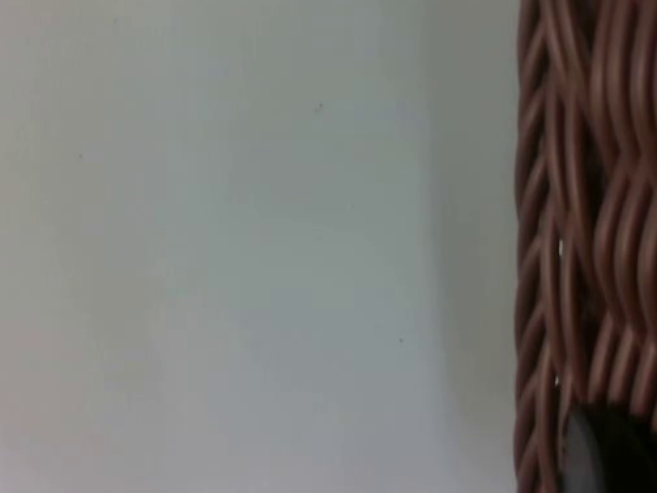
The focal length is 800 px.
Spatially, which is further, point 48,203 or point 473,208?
point 473,208

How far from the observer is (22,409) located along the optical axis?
0.247 meters

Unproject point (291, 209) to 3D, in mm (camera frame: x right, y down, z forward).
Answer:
(-13, -13, 276)

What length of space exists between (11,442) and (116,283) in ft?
0.186

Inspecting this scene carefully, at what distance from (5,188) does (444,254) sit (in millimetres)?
155

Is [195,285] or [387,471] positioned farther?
[387,471]

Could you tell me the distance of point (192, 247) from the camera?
0.864 ft

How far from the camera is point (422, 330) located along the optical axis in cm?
30.3

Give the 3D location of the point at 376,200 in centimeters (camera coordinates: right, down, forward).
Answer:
(1.7, -1.7, 28.9)

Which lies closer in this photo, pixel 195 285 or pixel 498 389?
pixel 195 285

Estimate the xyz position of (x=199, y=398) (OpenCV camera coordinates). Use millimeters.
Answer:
(-43, 51, 270)

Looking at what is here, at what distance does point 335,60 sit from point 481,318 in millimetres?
115

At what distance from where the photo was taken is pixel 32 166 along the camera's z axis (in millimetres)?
241

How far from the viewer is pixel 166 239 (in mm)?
260

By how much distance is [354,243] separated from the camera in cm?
28.7

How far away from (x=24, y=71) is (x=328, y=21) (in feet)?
0.328

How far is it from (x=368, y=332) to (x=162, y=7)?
133 mm

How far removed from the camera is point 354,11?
278 millimetres

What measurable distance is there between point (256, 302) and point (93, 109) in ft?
0.270

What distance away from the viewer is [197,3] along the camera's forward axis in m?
0.256

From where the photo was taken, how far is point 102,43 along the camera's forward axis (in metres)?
0.245
